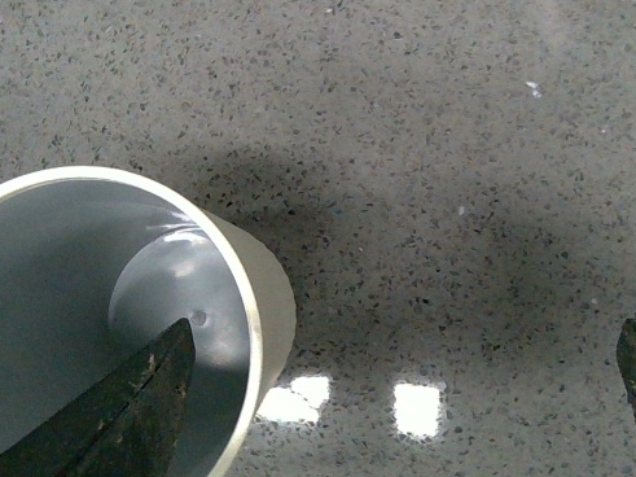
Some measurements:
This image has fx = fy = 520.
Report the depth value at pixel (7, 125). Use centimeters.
21.6 centimeters.
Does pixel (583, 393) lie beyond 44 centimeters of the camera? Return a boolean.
False
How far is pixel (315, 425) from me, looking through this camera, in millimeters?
199 millimeters.
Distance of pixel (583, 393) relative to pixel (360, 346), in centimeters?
8.8 centimeters.
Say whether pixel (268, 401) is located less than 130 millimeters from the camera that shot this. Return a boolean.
False
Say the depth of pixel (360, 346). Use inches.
7.9 inches.
